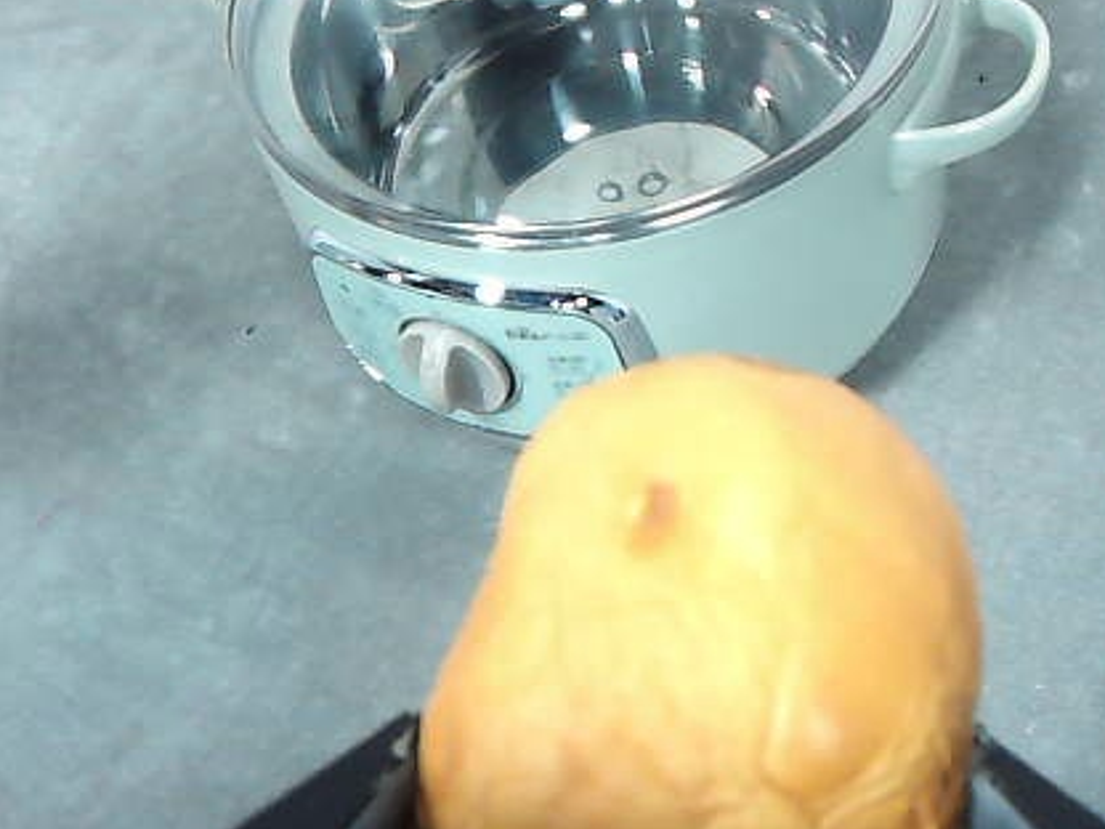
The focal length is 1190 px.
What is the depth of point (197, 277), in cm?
52.7
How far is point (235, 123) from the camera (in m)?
0.57
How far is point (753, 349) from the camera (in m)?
0.39
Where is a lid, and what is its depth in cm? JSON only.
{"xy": [458, 91], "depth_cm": 48.8}
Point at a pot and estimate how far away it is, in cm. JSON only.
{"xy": [577, 144], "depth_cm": 51.5}
